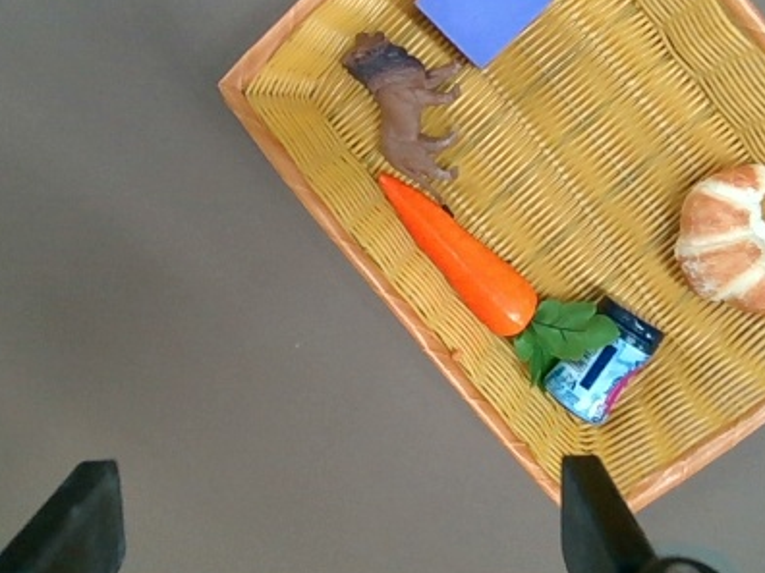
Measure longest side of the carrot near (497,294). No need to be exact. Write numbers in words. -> Fourteen centimetres.
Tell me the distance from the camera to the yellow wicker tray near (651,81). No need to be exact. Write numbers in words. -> Fifty-one centimetres.
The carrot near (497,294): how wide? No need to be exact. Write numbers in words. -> Three centimetres.
